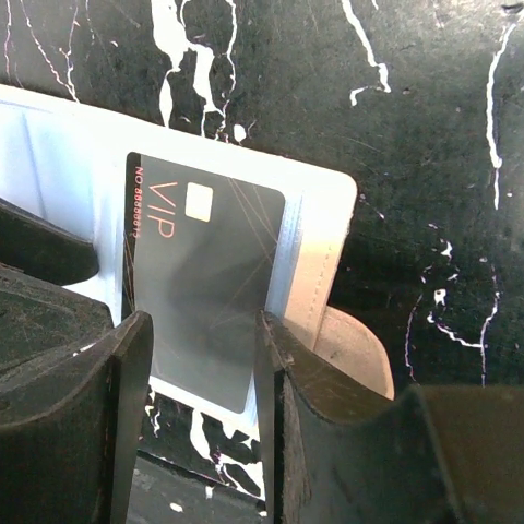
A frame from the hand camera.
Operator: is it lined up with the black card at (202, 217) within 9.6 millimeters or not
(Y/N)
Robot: N
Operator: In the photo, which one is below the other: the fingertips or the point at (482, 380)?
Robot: the point at (482, 380)
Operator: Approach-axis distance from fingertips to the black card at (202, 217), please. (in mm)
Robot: around 26 millimeters
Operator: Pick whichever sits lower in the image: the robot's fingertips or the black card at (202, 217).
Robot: the robot's fingertips
